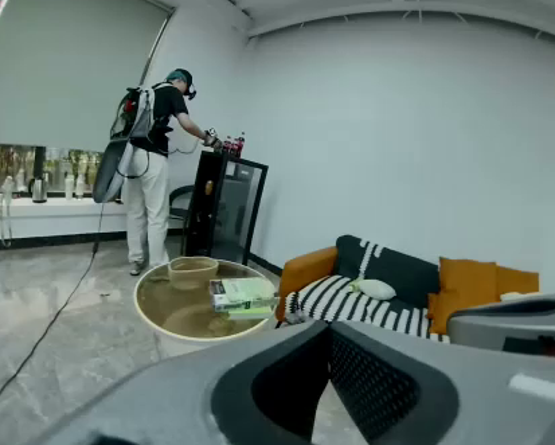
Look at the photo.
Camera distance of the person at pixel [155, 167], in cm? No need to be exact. 144 cm
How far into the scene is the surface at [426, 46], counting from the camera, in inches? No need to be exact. 41 in
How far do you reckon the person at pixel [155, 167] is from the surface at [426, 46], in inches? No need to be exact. 91 in
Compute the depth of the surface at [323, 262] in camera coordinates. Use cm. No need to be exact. 132 cm
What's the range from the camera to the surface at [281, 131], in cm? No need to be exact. 196 cm
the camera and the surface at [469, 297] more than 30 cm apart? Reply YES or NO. YES
